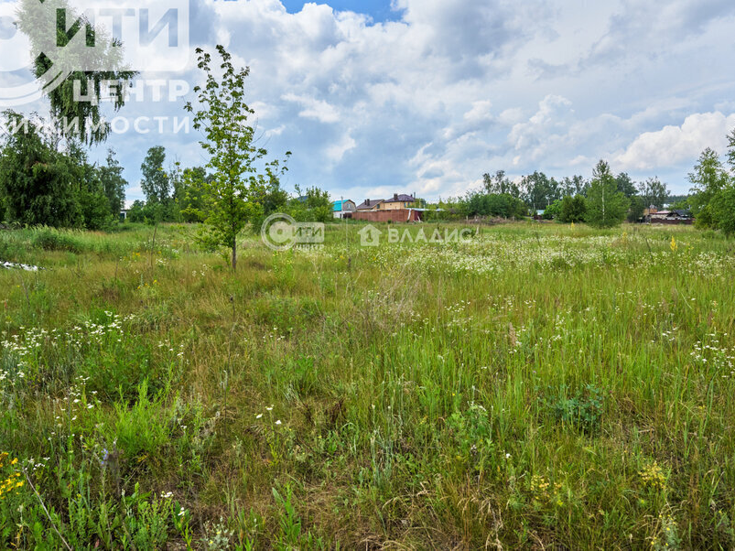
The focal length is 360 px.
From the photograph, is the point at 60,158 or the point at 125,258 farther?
the point at 60,158

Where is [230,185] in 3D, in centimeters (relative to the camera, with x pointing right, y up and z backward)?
(-301, 197, -779)

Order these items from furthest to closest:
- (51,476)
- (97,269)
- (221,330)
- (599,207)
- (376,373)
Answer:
(599,207), (97,269), (221,330), (376,373), (51,476)

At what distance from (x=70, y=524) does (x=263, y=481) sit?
34.9 inches

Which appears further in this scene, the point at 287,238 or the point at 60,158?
the point at 60,158

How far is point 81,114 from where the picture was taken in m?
22.9

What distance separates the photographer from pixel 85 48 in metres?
22.6

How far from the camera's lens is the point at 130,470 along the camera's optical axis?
2.20 m

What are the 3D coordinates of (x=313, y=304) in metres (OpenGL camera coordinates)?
(-0.83, -0.44, -5.45)

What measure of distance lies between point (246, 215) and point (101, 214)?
26.0 meters

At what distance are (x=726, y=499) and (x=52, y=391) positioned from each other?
15.5ft

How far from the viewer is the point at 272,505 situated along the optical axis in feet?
6.04

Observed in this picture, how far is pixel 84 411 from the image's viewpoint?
2581 millimetres

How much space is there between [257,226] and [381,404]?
22.8 meters

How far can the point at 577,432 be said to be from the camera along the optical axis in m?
2.29

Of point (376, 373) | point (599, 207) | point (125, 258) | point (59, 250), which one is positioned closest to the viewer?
point (376, 373)

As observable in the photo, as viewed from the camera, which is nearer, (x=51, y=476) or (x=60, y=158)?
(x=51, y=476)

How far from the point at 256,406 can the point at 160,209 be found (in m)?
56.3

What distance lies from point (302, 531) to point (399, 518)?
0.49 m

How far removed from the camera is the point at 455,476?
195 centimetres

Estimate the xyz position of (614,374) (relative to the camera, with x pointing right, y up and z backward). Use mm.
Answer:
(1906, -768, -2813)

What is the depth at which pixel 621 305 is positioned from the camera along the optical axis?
471cm

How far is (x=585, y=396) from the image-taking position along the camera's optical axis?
2.72 metres
